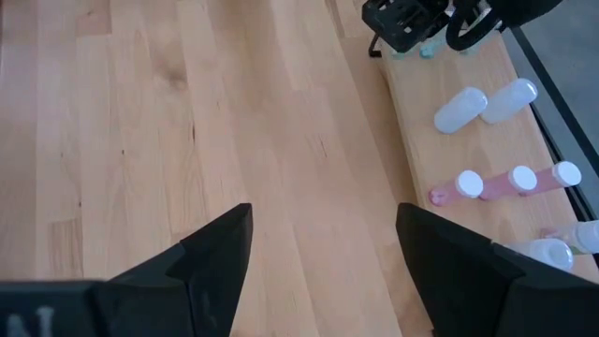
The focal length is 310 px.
How much up or down, in tool terms, separates the jaws' aim from the white translucent bottle located at column 549, row 251?
Answer:
down 4.9 in
How much does the wrist need to advance for the fingertips to be even with the white translucent bottle located at column 549, row 251?
Answer:
5.9 in
Which side of the fingers is the white translucent bottle located at column 549, row 251 on, and how far over?
Answer:
right 9.1 in
